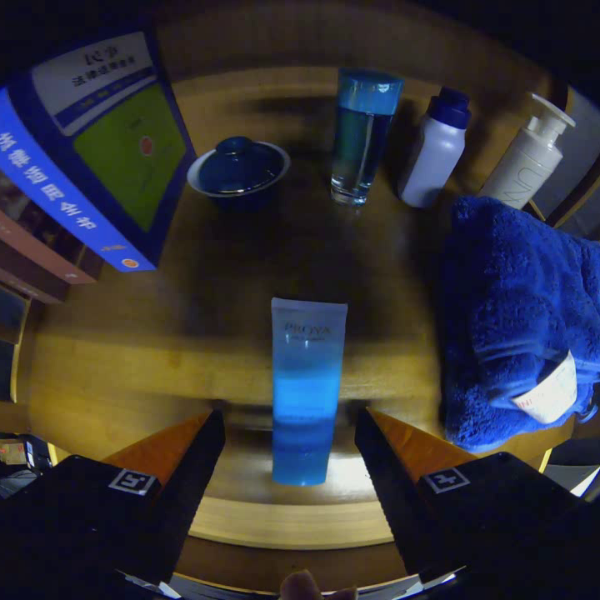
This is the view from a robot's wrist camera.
If a person described the cosmetic tube as being to the left of the small bottle at x=435, y=154 here, did they make an error?
no
If the small bottle at x=435, y=154 and the cosmetic tube were both pushed rightward across the camera's view, which of the cosmetic tube or the small bottle at x=435, y=154 would be in the lead?
the small bottle
Pulling the towel at x=522, y=317 to centre it in the picture: is the leading edge its left or right side?
left
